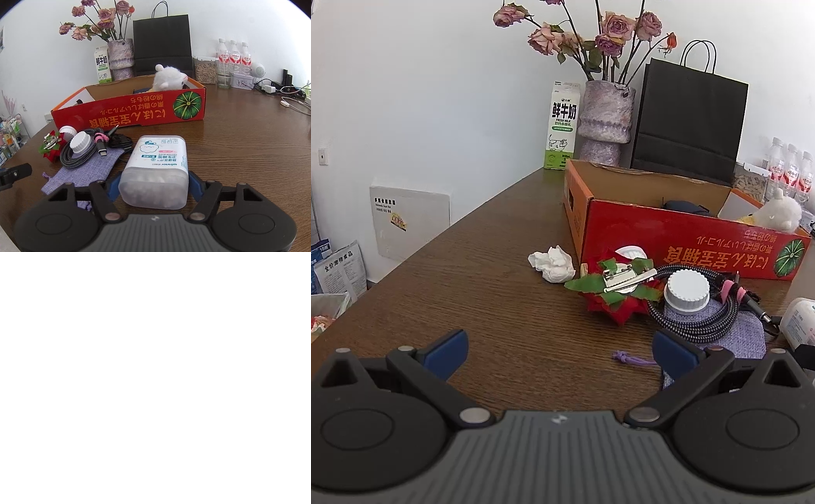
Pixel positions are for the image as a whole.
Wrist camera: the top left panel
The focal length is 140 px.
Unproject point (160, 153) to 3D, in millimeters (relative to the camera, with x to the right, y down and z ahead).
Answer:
(4, 13, 135)

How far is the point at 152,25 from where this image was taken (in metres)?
0.48

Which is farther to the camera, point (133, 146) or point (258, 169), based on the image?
point (133, 146)

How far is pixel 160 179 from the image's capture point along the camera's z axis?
108 millimetres

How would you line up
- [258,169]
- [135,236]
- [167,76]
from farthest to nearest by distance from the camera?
[167,76] → [258,169] → [135,236]

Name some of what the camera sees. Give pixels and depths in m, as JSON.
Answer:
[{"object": "cotton swab box", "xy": [156, 170], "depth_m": 0.114}]

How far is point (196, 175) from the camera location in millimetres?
117

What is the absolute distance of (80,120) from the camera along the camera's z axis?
26.5cm

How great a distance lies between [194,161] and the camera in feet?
0.65

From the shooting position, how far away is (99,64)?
0.62m

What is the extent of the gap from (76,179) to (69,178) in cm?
1.4

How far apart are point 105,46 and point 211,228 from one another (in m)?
0.81

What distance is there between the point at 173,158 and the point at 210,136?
14.2 cm

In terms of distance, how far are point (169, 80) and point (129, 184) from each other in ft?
0.64

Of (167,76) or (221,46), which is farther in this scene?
(221,46)

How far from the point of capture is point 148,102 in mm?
261

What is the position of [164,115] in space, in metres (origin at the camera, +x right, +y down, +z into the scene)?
(0.016, -0.049, 0.281)

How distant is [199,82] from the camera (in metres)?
0.59
